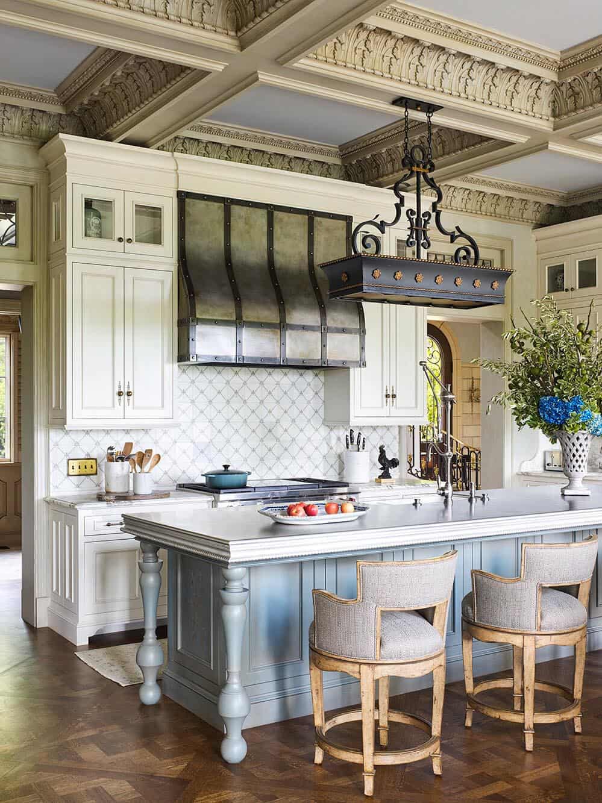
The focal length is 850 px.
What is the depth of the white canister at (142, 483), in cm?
576.2
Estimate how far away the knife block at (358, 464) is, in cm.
684.8
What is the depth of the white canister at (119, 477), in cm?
581.6
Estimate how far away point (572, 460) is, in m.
5.035
